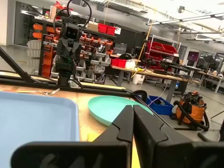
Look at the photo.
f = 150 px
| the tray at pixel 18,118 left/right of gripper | left |
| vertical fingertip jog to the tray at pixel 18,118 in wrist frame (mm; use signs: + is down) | +181 |
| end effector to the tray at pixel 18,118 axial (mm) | 264 |
